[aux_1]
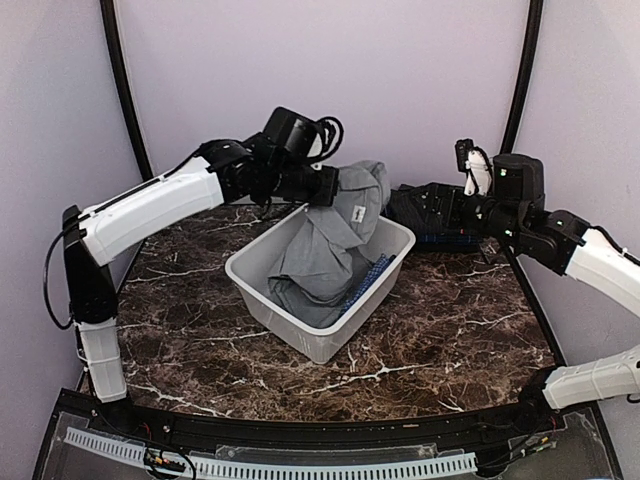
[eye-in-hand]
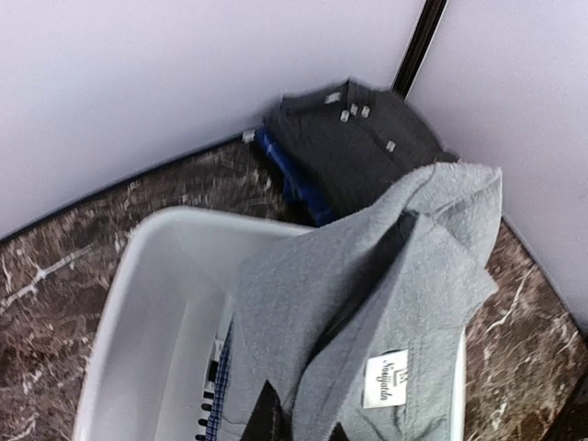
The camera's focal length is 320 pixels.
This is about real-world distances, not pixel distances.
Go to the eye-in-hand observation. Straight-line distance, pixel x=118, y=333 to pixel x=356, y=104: 43.9 centimeters.
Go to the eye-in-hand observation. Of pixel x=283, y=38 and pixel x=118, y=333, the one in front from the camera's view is pixel x=118, y=333.
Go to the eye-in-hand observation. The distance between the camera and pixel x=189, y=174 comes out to 48.3 centimeters.
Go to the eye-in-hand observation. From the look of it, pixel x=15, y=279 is 35.2 centimeters from the camera.
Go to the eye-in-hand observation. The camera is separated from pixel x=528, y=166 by 48.3 centimeters.
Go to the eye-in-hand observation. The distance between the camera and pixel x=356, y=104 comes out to 46.1 centimeters.
